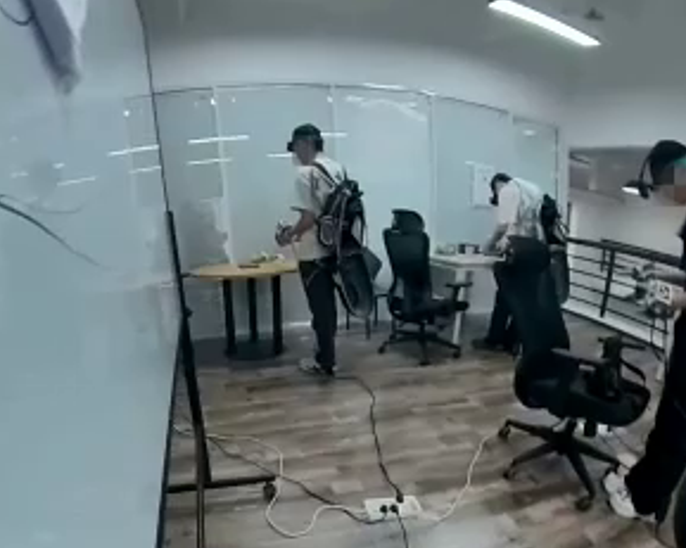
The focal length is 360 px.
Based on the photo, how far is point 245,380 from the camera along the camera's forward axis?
241.8 cm

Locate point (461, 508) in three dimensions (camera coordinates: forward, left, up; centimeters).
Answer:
(141.6, -59.4, -95.7)

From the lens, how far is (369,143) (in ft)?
12.031

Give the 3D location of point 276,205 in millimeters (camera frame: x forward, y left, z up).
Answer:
(3430, 580, 644)

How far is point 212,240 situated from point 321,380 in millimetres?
1678

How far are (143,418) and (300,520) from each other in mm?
1281

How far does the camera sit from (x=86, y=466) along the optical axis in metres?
0.116

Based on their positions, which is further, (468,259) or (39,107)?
(468,259)

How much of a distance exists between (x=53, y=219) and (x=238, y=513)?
1469 mm

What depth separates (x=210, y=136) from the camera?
320.1 cm

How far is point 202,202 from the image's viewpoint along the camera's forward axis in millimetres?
3223

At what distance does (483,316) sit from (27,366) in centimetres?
426.8

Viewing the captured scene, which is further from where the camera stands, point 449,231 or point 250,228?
point 449,231

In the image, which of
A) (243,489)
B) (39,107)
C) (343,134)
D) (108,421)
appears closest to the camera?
(39,107)

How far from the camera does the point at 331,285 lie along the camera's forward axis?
255.3cm

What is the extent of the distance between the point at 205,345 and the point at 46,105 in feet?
10.372

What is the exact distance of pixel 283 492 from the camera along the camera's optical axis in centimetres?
137.6

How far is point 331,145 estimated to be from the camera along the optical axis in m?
3.550

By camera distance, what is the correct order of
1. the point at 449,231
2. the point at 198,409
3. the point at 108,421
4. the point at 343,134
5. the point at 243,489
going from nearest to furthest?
the point at 108,421
the point at 198,409
the point at 243,489
the point at 343,134
the point at 449,231

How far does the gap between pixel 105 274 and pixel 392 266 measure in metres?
2.856

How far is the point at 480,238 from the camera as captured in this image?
13.706 ft

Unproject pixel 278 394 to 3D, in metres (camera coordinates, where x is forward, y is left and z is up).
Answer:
(2.262, 0.391, -0.779)

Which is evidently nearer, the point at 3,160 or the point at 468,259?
the point at 3,160
